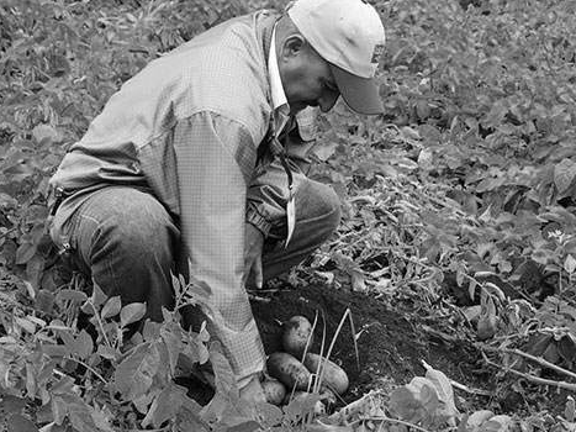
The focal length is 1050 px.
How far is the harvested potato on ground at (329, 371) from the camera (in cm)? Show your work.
Edge pixels: (304, 359), (348, 386)
Real span ≈ 14.2 cm
Apparent span = √((348 − 304)² + (386 − 359)²) = 52 px
Depth = focal length × real span ÷ apparent span = 1050 × 14.2 ÷ 52 = 286.7 cm
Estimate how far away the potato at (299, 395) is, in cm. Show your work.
Edge pixels: (286, 396), (326, 409)
Real span ≈ 10.4 cm
Apparent span = √((326 − 286)² + (409 − 396)²) = 42 px
Depth = focal length × real span ÷ apparent span = 1050 × 10.4 ÷ 42 = 260.0 cm
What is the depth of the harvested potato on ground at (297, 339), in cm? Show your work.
Edge pixels: (299, 315), (299, 358)
Real span ≈ 12.5 cm
Apparent span = 358 − 315 = 43 px
Depth = focal length × real span ÷ apparent span = 1050 × 12.5 ÷ 43 = 305.2 cm
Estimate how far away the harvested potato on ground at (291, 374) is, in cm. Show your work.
Edge pixels: (269, 355), (308, 387)
Real span ≈ 13.9 cm
Apparent span = √((308 − 269)² + (387 − 355)²) = 50 px
Depth = focal length × real span ÷ apparent span = 1050 × 13.9 ÷ 50 = 291.9 cm
